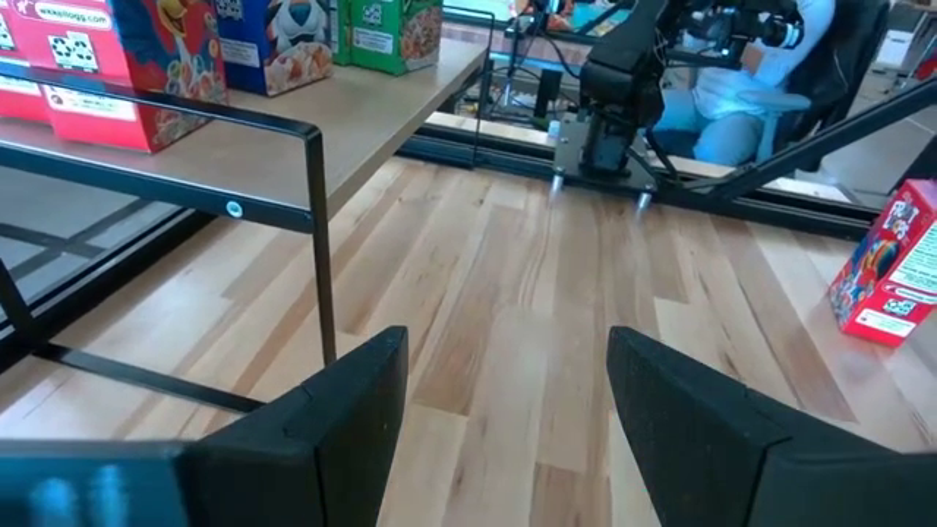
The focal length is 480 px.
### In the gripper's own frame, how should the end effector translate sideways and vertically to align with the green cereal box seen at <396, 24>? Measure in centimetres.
6.8 to the left, then 10.6 up

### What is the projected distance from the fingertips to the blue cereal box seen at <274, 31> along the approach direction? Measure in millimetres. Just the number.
215

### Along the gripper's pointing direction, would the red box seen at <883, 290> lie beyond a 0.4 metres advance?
Nope

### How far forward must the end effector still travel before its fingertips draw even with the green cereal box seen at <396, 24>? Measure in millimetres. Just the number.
293

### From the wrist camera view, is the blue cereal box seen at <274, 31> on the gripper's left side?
Yep

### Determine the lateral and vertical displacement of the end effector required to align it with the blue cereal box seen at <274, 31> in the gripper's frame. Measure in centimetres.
12.9 to the left, then 9.2 up

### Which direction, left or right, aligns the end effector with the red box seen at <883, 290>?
right

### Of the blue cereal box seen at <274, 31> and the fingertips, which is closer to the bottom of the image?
The fingertips

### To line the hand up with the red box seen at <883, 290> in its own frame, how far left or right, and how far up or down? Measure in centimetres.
32.5 to the right, then 9.3 down

